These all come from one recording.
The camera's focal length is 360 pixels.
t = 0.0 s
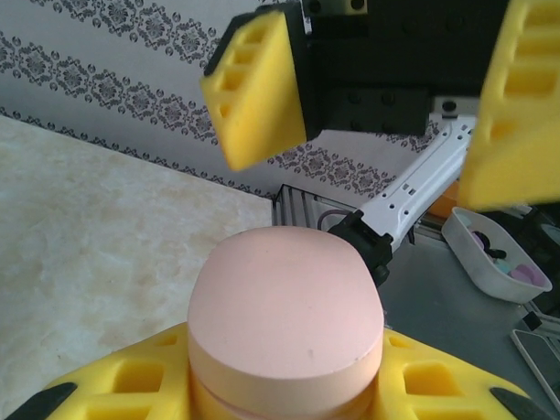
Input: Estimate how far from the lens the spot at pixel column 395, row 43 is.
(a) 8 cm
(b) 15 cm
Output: (b)
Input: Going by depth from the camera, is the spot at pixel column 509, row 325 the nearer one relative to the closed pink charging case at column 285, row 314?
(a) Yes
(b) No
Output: (b)
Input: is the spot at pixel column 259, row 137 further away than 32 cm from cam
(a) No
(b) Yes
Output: (a)
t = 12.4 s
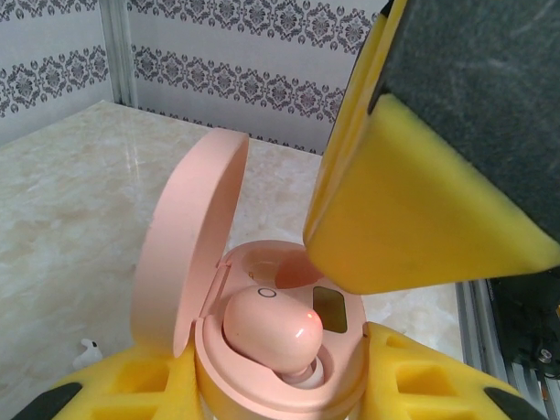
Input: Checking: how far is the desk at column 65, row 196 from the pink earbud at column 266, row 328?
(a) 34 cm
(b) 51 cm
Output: (b)
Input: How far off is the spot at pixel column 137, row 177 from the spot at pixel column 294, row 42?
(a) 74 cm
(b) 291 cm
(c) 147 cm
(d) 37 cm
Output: (d)
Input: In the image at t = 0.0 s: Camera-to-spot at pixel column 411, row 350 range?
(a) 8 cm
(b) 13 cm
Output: (a)
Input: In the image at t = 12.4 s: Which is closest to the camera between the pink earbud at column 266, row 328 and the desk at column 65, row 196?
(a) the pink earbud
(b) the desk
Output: (a)
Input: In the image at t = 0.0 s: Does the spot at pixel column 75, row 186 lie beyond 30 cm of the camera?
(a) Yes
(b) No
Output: (a)
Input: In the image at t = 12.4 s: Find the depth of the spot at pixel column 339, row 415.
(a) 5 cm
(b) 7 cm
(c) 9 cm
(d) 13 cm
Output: (b)
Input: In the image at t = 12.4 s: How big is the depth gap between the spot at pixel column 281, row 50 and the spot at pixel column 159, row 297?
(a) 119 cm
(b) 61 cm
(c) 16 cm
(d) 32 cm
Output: (b)
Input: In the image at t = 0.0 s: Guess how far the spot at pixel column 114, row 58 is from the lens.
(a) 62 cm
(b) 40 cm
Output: (a)
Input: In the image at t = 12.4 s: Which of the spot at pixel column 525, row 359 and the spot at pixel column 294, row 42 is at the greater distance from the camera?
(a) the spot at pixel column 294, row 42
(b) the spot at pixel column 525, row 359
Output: (a)
